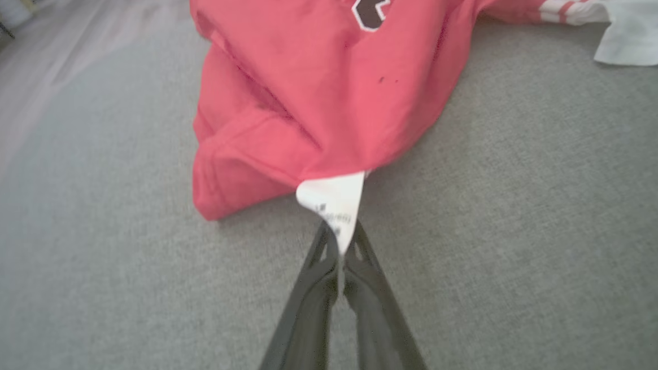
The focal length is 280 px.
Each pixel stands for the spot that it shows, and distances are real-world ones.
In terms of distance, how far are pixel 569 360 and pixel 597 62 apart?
15.6 centimetres

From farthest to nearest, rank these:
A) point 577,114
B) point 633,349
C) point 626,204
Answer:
point 577,114 → point 626,204 → point 633,349

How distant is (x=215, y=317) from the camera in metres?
0.120

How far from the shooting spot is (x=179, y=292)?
129 millimetres

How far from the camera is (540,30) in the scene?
16.5 centimetres

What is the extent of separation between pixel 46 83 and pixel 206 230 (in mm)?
1837

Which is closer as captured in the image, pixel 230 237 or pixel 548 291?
pixel 548 291

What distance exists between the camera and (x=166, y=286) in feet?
0.432

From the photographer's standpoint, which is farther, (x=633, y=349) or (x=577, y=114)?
(x=577, y=114)

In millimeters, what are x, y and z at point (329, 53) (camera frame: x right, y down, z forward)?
(0, -72, 156)

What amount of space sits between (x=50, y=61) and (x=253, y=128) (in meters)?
2.135

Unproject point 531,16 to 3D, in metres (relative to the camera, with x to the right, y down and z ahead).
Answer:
(0.122, -0.102, 0.161)

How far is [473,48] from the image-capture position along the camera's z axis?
16.8 centimetres

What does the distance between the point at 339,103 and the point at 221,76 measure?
98mm

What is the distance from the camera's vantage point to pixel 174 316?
4.88 inches

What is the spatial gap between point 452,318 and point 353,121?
9.4cm

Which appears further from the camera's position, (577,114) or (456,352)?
(577,114)

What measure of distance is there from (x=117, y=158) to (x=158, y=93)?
0.215 ft

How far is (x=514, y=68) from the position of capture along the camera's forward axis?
0.503ft

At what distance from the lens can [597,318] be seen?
0.094m

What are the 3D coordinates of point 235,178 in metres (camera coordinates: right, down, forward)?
(-0.041, -0.003, 0.124)

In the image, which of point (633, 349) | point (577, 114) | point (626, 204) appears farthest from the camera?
point (577, 114)

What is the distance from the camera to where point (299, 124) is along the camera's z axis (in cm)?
13.5
